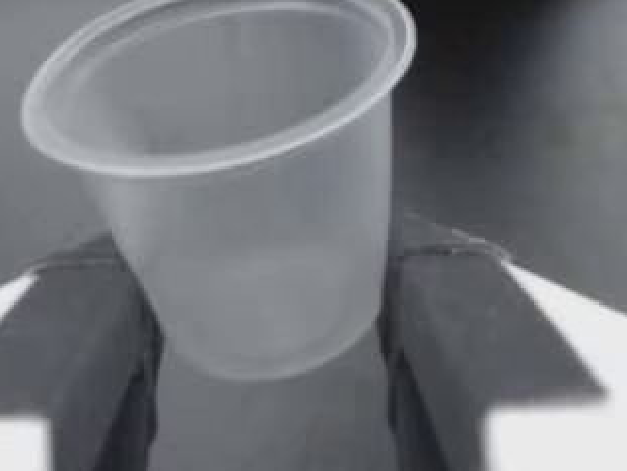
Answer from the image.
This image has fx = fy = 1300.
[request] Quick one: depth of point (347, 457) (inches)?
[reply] The camera is 12.4 inches from point (347, 457).
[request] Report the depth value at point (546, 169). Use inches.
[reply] Close to 15.6 inches.
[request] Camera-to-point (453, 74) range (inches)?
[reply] Point (453, 74) sits about 17.5 inches away.
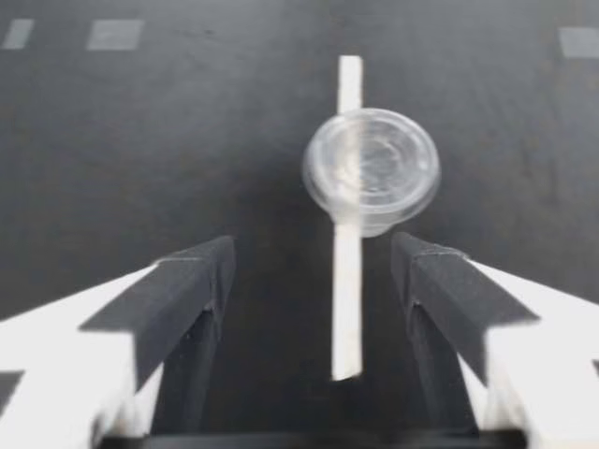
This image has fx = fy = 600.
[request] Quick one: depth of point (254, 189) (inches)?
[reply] The camera is 9.4 inches from point (254, 189).
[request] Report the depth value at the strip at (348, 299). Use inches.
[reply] Close to 8.5 inches.
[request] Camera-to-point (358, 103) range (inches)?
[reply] Point (358, 103) sits about 10.1 inches away.
